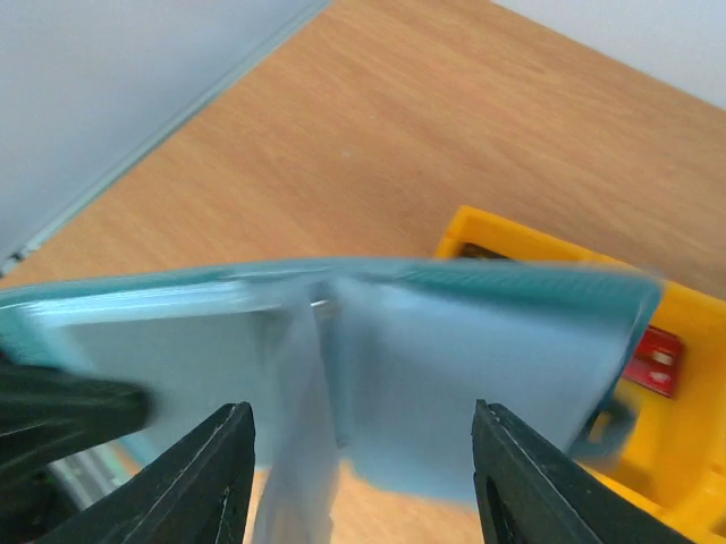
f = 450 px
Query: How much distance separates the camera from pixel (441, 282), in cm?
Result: 9.6 centimeters
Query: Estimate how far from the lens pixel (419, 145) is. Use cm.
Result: 51.9 centimeters
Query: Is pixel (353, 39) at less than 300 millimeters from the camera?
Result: No
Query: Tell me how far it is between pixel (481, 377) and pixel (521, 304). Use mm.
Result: 23 millimeters
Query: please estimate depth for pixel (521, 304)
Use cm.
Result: 9.6 centimeters
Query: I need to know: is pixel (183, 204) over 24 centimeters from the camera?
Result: Yes
